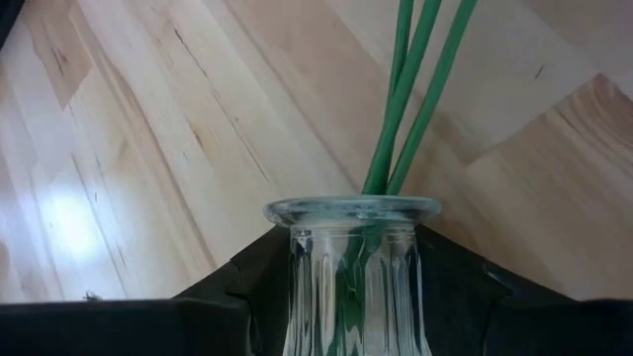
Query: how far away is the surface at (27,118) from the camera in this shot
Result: Close to 23.6cm.
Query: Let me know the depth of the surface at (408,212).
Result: Somewhere near 8.1cm.
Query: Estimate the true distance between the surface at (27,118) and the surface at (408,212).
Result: Just about 29.2cm.
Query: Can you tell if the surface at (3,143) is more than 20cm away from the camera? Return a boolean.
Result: true
